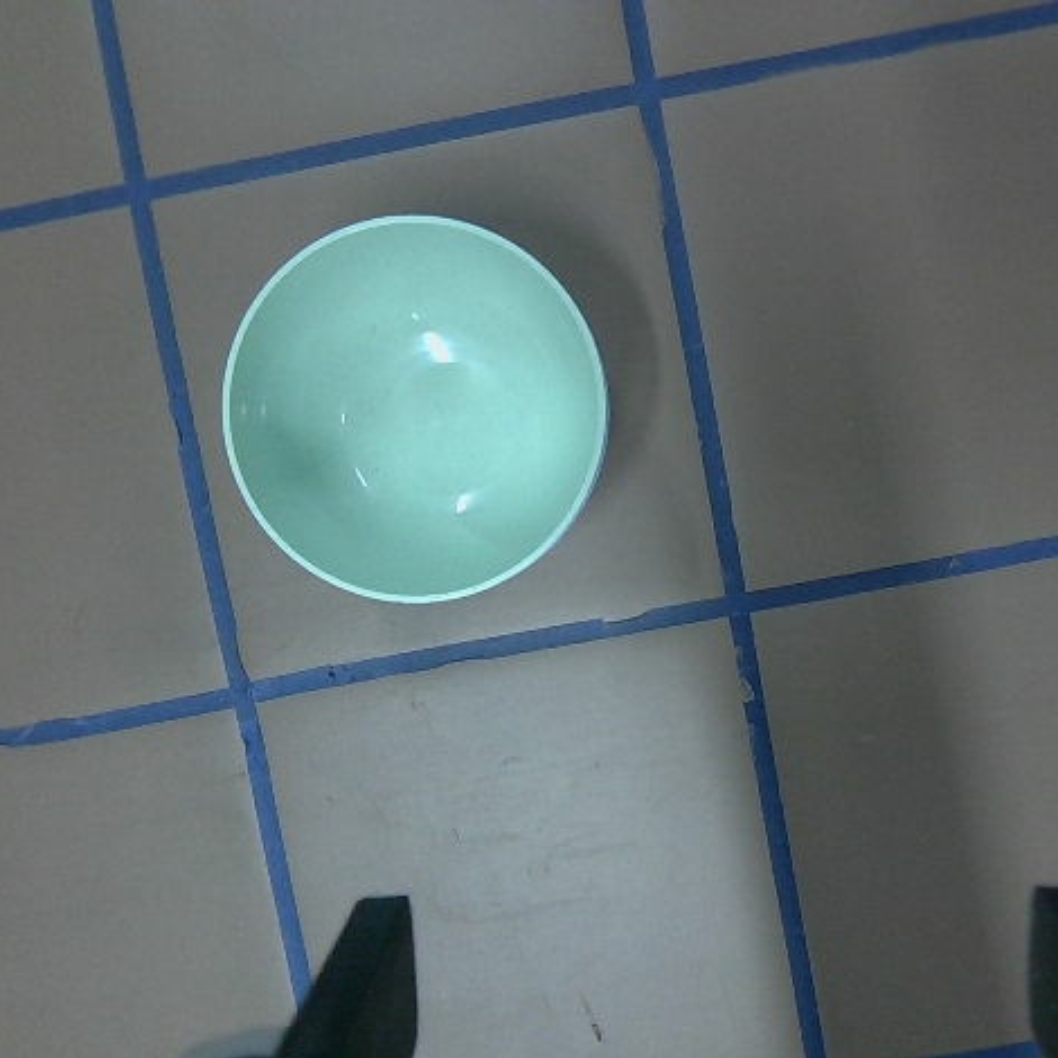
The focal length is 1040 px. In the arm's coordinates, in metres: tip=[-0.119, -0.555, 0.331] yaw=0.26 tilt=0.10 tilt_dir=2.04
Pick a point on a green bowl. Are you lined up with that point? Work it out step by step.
Green bowl: pixel (415, 395)
Where the gripper would land: (682, 654)
Offset right in the picture ≈ -0.118 m
Offset up in the picture ≈ 0.124 m
Picture right, in the arm's axes = (cos(yaw), sin(yaw)) = (cos(0.26), sin(0.26)) = (0.966, 0.257)
Picture up, in the arm's axes = (-sin(yaw), cos(yaw)) = (-0.257, 0.966)
Move = offset right × picture right + offset up × picture up = -0.118 × (0.966, 0.257) + 0.124 × (-0.257, 0.966) = (-0.146, 0.089) m
Target = tip + move = (-0.119, -0.555) + (-0.146, 0.089) = (-0.265, -0.466) m
Distance to move = √((-0.146)² + 0.089²) = 0.171 m
Lined up (within 0.02 m)? 0.171 ≥ 0.02, so no
